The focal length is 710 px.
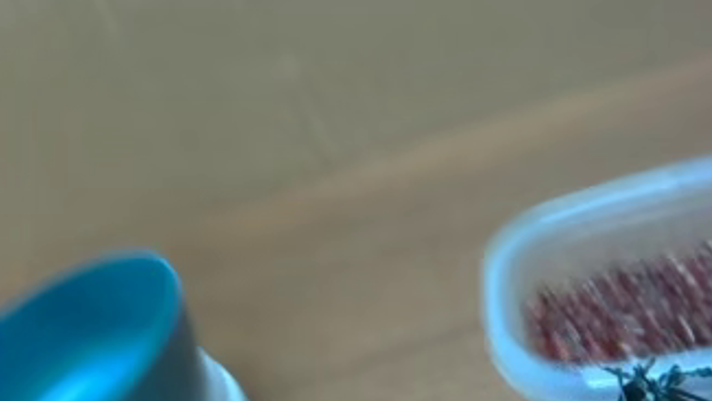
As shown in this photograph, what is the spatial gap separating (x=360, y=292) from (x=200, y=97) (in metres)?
0.27

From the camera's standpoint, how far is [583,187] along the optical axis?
49.0 centimetres

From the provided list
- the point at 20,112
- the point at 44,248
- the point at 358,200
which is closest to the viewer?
the point at 358,200

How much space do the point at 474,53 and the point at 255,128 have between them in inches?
8.15

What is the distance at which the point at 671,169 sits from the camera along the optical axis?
1.538 feet

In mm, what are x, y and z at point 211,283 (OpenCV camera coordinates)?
(-118, 67, 573)

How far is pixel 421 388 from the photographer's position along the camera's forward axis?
1.281 ft

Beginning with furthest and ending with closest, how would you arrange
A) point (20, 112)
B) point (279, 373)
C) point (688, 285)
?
1. point (20, 112)
2. point (279, 373)
3. point (688, 285)

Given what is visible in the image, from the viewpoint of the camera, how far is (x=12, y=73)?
65.5 cm

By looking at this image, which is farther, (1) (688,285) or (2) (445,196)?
(2) (445,196)

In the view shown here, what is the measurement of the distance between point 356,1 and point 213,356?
307mm

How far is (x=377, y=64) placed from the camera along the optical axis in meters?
0.61

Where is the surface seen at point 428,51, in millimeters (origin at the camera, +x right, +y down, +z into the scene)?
(59, -126, 605)

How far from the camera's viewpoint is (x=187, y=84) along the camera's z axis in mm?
641

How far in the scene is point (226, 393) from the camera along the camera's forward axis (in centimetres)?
40.1

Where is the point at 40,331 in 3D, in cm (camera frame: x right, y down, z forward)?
(-19.6, 8.2, 42.7)

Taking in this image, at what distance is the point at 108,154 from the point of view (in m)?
0.69

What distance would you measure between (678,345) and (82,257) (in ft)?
1.99

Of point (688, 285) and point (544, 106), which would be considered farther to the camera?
point (544, 106)

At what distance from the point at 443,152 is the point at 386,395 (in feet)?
0.87

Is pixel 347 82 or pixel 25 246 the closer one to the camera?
pixel 347 82

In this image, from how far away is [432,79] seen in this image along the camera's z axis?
0.62 metres

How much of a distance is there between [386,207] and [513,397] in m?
0.23
